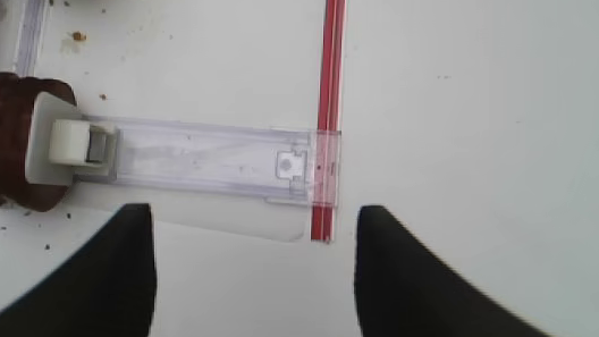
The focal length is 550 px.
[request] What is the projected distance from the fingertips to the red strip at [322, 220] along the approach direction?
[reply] The fingertips would draw level with the red strip at [322, 220] after a forward move of 13.8 centimetres.
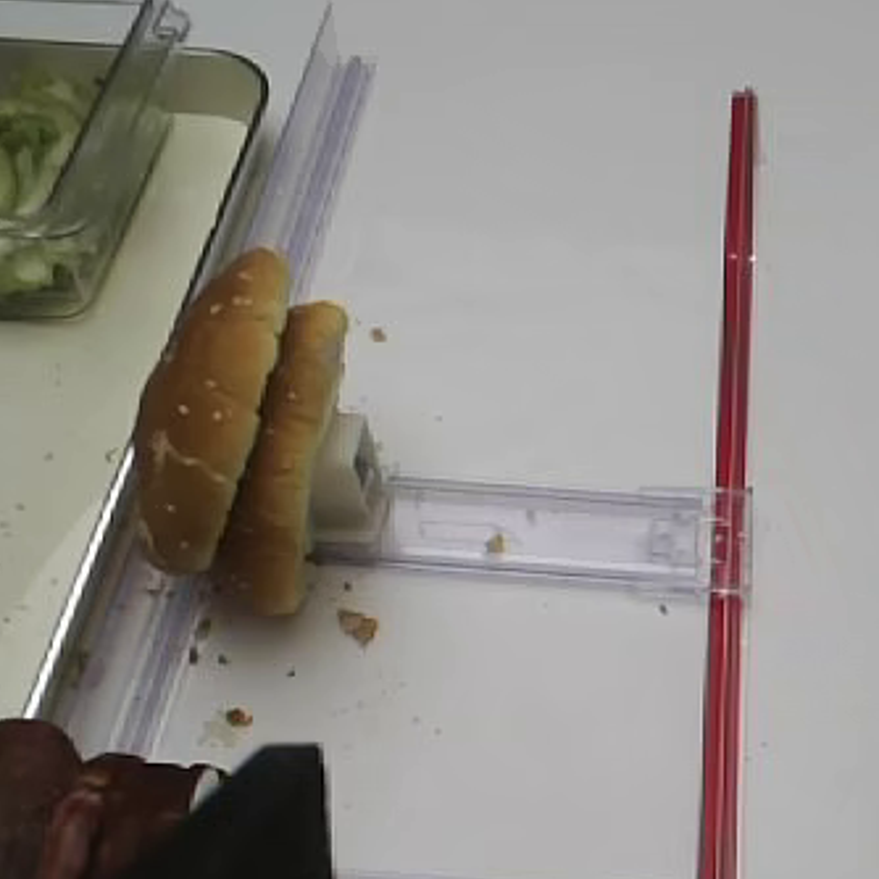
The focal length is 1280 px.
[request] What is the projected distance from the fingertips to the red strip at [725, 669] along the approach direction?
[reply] The fingertips would draw level with the red strip at [725, 669] after a forward move of 23.3 centimetres.
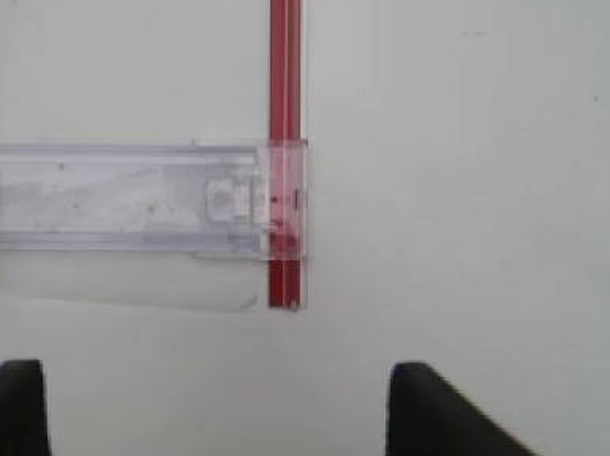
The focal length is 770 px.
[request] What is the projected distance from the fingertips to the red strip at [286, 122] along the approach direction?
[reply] The fingertips would draw level with the red strip at [286, 122] after a forward move of 14.0 centimetres.
